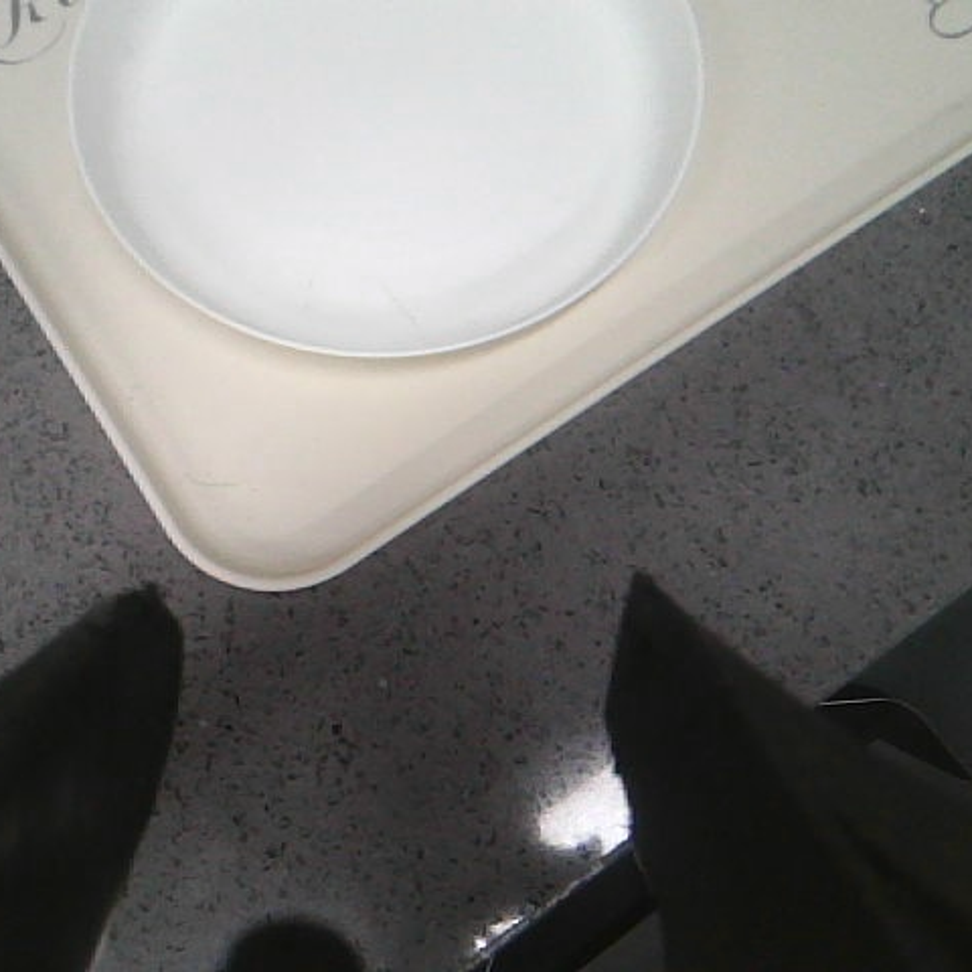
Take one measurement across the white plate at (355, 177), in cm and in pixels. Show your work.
Actual span ≈ 17.3 cm
Edge pixels: (86, 178), (679, 178)
Span in the image = 679 − 86 = 593 px
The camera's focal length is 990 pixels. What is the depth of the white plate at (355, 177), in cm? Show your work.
Depth = focal length × actual span ÷ span in the image = 990 × 17.3 ÷ 593 = 28.9 cm
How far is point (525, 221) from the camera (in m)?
0.299
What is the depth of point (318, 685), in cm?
25.8
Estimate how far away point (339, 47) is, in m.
0.321
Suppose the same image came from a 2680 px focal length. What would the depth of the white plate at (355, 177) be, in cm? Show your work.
Depth = focal length × actual span ÷ span in the image = 2680 × 17.3 ÷ 593 = 78.2 cm
